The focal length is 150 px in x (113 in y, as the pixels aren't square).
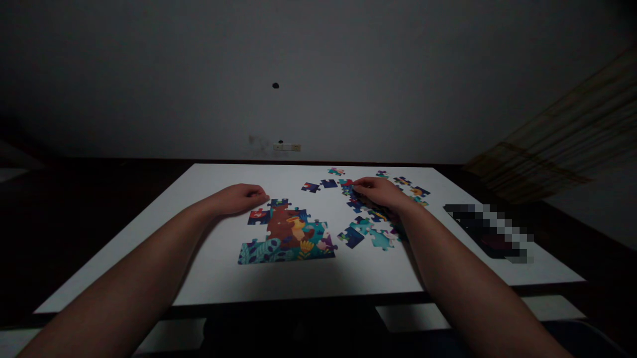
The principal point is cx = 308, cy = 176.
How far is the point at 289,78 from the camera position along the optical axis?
3.262ft

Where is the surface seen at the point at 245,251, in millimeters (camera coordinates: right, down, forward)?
(-120, 189, 293)

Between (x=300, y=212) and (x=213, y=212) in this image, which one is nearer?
(x=213, y=212)

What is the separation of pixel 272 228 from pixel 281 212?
53mm

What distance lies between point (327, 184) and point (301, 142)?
1.012 m

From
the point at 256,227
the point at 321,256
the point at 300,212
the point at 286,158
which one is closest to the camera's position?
the point at 321,256

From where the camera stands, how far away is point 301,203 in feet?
1.327

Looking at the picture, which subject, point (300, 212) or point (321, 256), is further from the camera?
point (300, 212)

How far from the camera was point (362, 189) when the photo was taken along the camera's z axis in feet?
1.264

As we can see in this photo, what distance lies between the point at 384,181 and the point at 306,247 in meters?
0.265

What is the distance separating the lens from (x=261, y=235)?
12.76 inches

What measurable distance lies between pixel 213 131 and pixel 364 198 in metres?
1.294

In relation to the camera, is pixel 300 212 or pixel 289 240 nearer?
pixel 289 240

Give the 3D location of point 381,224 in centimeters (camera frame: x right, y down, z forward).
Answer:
(17.1, 15.0, 36.3)

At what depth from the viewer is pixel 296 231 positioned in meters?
0.334

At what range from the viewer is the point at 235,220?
0.351 m

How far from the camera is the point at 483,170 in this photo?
5.337ft

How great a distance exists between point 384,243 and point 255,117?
130.1cm

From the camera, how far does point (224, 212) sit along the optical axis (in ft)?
1.055

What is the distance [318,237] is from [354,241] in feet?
0.249

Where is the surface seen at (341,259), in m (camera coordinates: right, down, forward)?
(0.062, 0.207, 0.291)

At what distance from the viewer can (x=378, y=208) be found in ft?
1.328

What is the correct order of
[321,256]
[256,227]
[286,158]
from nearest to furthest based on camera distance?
[321,256], [256,227], [286,158]
